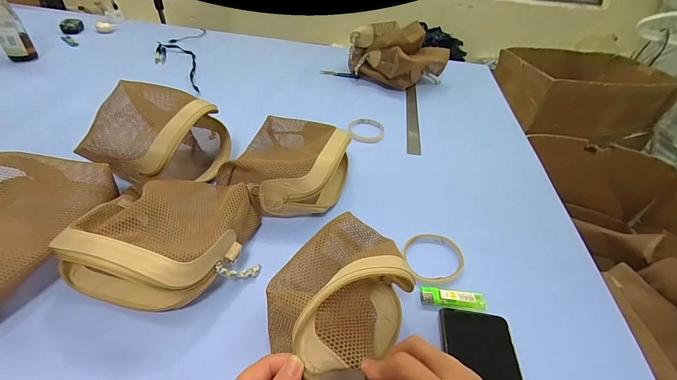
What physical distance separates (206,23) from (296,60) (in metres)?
1.405

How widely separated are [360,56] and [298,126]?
1.465ft

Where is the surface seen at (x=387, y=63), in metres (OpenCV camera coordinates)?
(0.129, -0.334, 0.842)

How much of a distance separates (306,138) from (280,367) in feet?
1.367

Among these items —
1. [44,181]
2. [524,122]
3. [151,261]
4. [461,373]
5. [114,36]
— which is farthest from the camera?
[524,122]

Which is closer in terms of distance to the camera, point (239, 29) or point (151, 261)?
point (151, 261)

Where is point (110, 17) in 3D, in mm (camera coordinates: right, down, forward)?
(-815, -616, 1139)

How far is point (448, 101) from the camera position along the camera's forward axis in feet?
2.856

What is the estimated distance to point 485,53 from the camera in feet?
6.292

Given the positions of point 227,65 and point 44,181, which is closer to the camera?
point 44,181

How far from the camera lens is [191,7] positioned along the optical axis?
1988mm

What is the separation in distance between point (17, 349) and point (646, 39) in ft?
7.944

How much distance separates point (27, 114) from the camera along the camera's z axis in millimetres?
688

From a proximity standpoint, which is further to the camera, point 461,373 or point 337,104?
point 337,104

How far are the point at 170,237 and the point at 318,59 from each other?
2.707 feet

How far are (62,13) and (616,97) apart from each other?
2.030 m

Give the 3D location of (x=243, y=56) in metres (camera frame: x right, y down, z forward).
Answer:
(-0.295, -0.417, 0.997)

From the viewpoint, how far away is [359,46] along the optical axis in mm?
897

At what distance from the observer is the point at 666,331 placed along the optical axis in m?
0.616

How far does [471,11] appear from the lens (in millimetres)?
1783

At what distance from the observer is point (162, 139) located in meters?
0.457

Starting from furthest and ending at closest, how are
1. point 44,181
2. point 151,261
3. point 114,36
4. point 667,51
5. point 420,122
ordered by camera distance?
point 667,51 → point 114,36 → point 420,122 → point 44,181 → point 151,261

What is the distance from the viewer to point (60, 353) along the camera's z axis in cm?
32.4
